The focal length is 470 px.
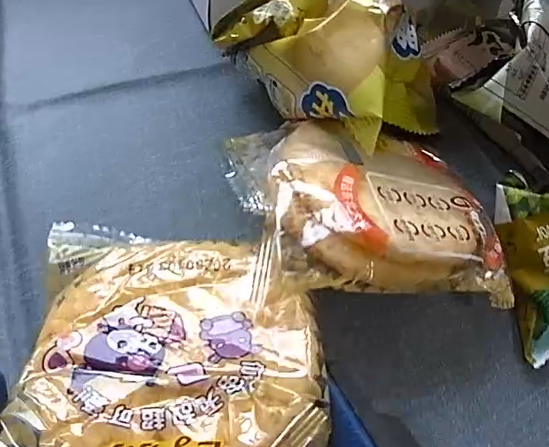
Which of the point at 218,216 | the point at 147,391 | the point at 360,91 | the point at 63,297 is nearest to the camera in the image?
the point at 147,391

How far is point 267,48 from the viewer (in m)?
0.161

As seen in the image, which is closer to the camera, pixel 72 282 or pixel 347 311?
pixel 72 282

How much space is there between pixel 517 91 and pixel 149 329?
140 mm

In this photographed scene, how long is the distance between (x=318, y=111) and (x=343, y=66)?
0.018 m

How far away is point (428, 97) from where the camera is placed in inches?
7.44

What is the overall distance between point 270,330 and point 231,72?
0.143m

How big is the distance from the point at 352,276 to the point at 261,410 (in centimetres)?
3.7

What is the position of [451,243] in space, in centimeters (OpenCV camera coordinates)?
(4.7, 0.5, 11.9)

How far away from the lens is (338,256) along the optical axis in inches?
4.22

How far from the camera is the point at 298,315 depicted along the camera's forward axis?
0.354 feet

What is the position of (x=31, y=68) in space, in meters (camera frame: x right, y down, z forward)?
(-0.115, -0.078, 0.200)

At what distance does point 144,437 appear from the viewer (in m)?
0.087

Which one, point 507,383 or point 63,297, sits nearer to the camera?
point 63,297

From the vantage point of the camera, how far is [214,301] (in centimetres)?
10.7

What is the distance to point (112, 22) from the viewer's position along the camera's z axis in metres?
0.227

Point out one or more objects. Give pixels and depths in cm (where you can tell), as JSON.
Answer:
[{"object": "clear-wrapped cake", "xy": [384, 218]}, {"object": "blue cloth table", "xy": [93, 80], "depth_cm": 19.8}]

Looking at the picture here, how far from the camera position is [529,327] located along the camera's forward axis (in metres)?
0.149
